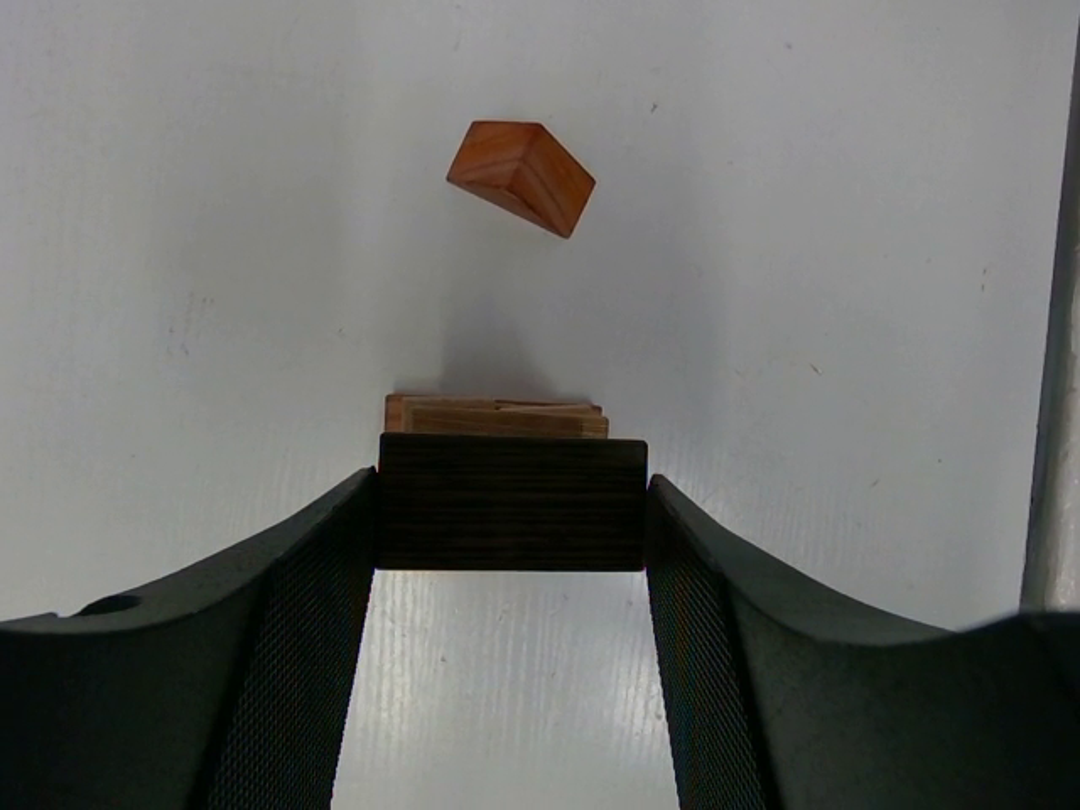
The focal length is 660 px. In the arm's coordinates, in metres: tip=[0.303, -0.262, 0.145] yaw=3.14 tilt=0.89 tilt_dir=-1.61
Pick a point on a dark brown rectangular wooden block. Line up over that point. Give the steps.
Dark brown rectangular wooden block: pixel (466, 502)
Going straight down, the gripper lands at: (511, 487)
Offset right in the image ~ -0.010 m
Offset up in the image ~ -0.002 m
Image right, in the arm's axes = (cos(yaw), sin(yaw)) = (cos(3.14), sin(3.14)) = (-1.000, 0.002)
Image up, in the arm's axes = (-sin(yaw), cos(yaw)) = (-0.002, -1.000)
Move = offset right * image right + offset up * image up = -0.010 * (-1.000, 0.002) + (-0.002) * (-0.002, -1.000) = (0.010, 0.002) m
New position = tip + move = (0.303, -0.262) + (0.010, 0.002) = (0.313, -0.260) m
Length of the move = sqrt(0.010**2 + 0.002**2) = 0.010 m
Lined up before moving (within 0.02 m)? 0.010 < 0.02, so yes
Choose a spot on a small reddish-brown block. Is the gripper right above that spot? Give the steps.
Small reddish-brown block: pixel (512, 164)
Going straight down, the gripper lands at: (511, 487)
Offset right in the image ~ -0.001 m
Offset up in the image ~ 0.115 m
Image right, in the arm's axes = (cos(yaw), sin(yaw)) = (cos(3.14), sin(3.14)) = (-1.000, 0.002)
Image up, in the arm's axes = (-sin(yaw), cos(yaw)) = (-0.002, -1.000)
Move = offset right * image right + offset up * image up = -0.001 * (-1.000, 0.002) + 0.115 * (-0.002, -1.000) = (0.001, -0.115) m
New position = tip + move = (0.303, -0.262) + (0.001, -0.115) = (0.304, -0.377) m
Length of the move = sqrt(0.001**2 + (-0.115)**2) = 0.115 m
Lined up (within 0.02 m)? 0.115 >= 0.02, so no
